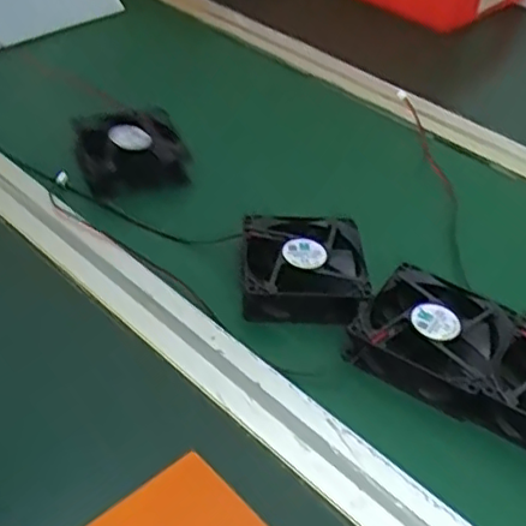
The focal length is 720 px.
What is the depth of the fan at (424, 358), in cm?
43.4
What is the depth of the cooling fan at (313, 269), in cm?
47.5
